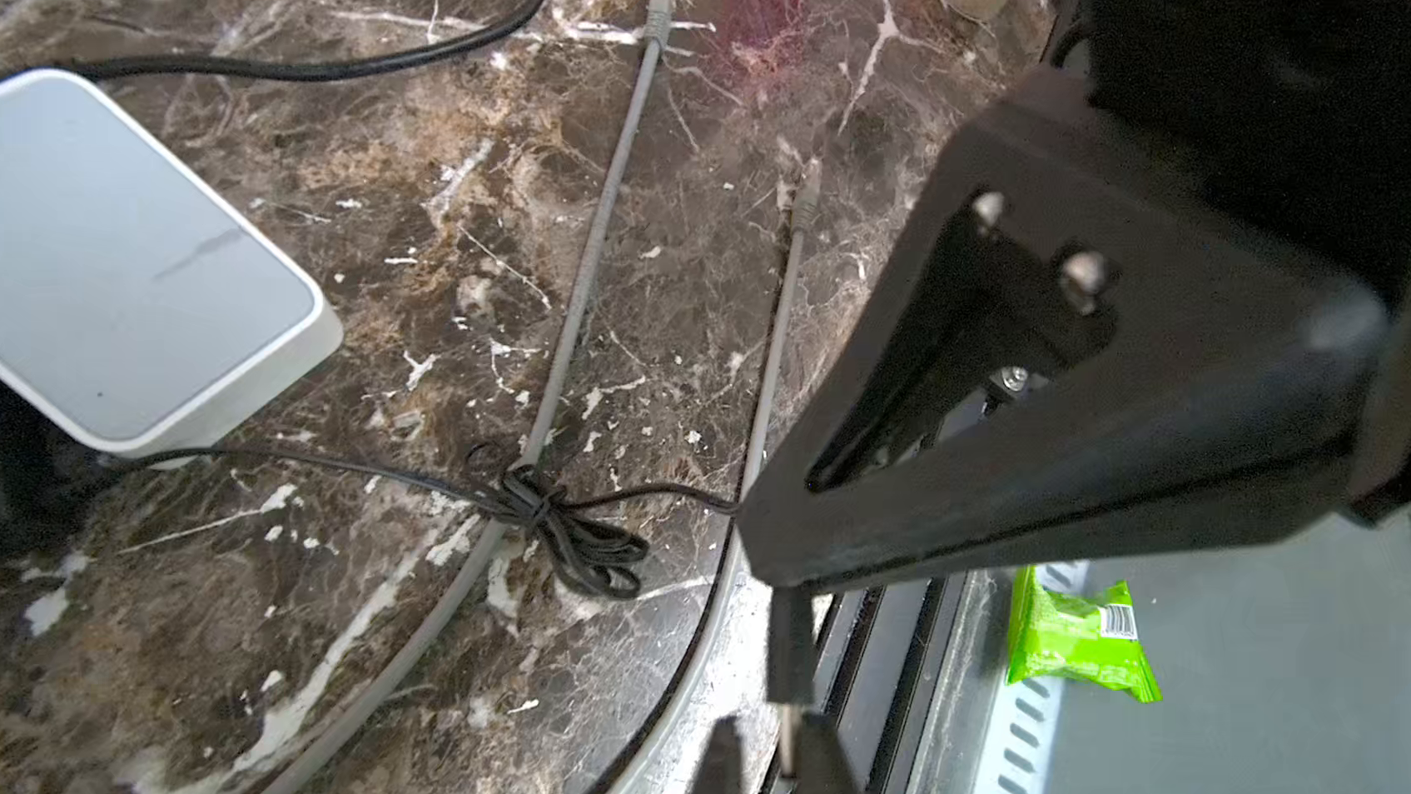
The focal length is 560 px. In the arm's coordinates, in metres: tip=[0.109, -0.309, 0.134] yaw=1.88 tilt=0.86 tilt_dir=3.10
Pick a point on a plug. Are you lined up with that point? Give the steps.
Plug: pixel (790, 641)
Where the gripper would land if it went straight down: (635, 688)
Gap right in the picture ≈ 0.000 m
Gap up in the picture ≈ 0.017 m
Picture right, in the arm's axes = (cos(yaw), sin(yaw)) = (cos(1.88), sin(1.88)) = (-0.304, 0.953)
Picture up, in the arm's axes = (-sin(yaw), cos(yaw)) = (-0.953, -0.304)
Move = gap right * picture right + gap up * picture up = 0.000 * (-0.304, 0.953) + 0.017 * (-0.953, -0.304) = (-0.016, -0.005) m
Goal = tip + move = (0.109, -0.309) + (-0.016, -0.005) = (0.093, -0.314) m
Length of the move = sqrt((-0.016)^2 + (-0.005)^2) = 0.017 m
Lined up (within 0.02 m)? 0.017 < 0.02, so yes
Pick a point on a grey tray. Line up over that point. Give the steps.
Grey tray: pixel (1274, 711)
Where the gripper would land if it went straight down: (635, 688)
Gap right in the picture ≈ 0.372 m
Gap up in the picture ≈ -0.025 m
Picture right, in the arm's axes = (cos(yaw), sin(yaw)) = (cos(1.88), sin(1.88)) = (-0.304, 0.953)
Picture up, in the arm's axes = (-sin(yaw), cos(yaw)) = (-0.953, -0.304)
Move = gap right * picture right + gap up * picture up = 0.372 * (-0.304, 0.953) + (-0.025) * (-0.953, -0.304) = (-0.089, 0.362) m
Goal = tip + move = (0.109, -0.309) + (-0.089, 0.362) = (0.020, 0.053) m
Length of the move = sqrt((-0.089)^2 + 0.362^2) = 0.373 m
Lined up to begin with (within 0.02 m)? 0.373 >= 0.02, so no
